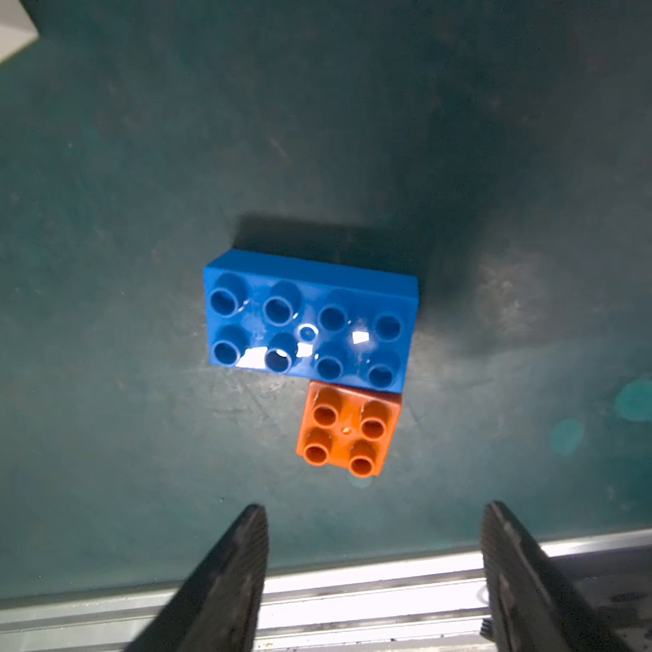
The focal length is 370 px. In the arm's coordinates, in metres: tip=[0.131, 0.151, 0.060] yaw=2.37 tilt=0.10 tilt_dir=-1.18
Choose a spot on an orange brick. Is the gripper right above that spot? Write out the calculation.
Orange brick: pixel (348, 430)
Going straight down, the gripper lands at: (373, 436)
Offset right in the picture ≈ -0.009 m
Offset up in the picture ≈ -0.001 m
Picture right, in the arm's axes = (cos(yaw), sin(yaw)) = (cos(2.37), sin(2.37)) = (-0.717, 0.697)
Picture up, in the arm's axes = (-sin(yaw), cos(yaw)) = (-0.697, -0.717)
Move = offset right × picture right + offset up × picture up = -0.009 × (-0.717, 0.697) + (-0.001) × (-0.697, -0.717) = (0.007, -0.006) m
New position = tip + move = (0.131, 0.151) + (0.007, -0.006) = (0.138, 0.145) m
Length of the move = √(0.007² + (-0.006)²) = 0.009 m
Lined up (within 0.02 m)? 0.009 < 0.02, so yes
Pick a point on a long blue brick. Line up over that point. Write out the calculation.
Long blue brick: pixel (310, 322)
Going straight down, the gripper lands at: (373, 436)
Offset right in the picture ≈ -0.021 m
Offset up in the picture ≈ 0.038 m
Picture right, in the arm's axes = (cos(yaw), sin(yaw)) = (cos(2.37), sin(2.37)) = (-0.717, 0.697)
Picture up, in the arm's axes = (-sin(yaw), cos(yaw)) = (-0.697, -0.717)
Move = offset right × picture right + offset up × picture up = -0.021 × (-0.717, 0.697) + 0.038 × (-0.697, -0.717) = (-0.011, -0.042) m
New position = tip + move = (0.131, 0.151) + (-0.011, -0.042) = (0.120, 0.109) m
Length of the move = √((-0.011)² + (-0.042)²) = 0.043 m
Lined up to begin with (within 0.02 m)? 0.043 ≥ 0.02, so no
